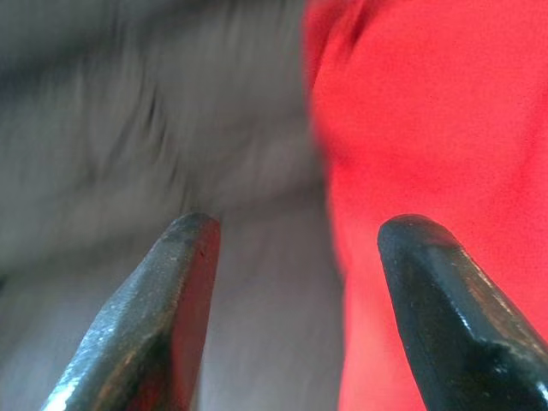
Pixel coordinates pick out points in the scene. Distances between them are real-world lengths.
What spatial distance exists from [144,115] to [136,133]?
0.032 metres

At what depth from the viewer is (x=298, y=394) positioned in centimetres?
36.8

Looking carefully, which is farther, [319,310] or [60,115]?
[60,115]

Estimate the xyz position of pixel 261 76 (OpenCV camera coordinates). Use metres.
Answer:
(-0.021, -0.182, 0.500)

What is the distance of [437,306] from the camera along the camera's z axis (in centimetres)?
6.7

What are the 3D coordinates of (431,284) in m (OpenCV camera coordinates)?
(0.031, 0.016, 0.069)

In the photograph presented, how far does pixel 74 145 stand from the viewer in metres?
0.562

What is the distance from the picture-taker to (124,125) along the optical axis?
556 millimetres

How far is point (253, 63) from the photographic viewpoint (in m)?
0.496

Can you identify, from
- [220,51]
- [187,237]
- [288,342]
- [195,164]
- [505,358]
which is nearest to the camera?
[505,358]

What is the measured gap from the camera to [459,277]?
0.066m

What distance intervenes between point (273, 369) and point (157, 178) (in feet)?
1.178

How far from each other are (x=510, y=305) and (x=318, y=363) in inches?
14.00

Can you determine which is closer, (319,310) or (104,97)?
(319,310)

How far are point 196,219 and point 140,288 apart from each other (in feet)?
0.095

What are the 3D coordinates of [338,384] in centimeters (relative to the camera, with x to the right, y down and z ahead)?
(6.4, 18.5, 36.0)

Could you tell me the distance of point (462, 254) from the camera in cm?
7.3

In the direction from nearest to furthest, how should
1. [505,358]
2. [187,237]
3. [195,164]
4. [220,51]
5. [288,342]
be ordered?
[505,358] < [187,237] < [288,342] < [220,51] < [195,164]

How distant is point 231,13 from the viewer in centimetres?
47.9

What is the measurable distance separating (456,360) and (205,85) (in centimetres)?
51.6

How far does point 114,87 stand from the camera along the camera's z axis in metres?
0.540

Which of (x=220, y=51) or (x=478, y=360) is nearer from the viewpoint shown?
(x=478, y=360)
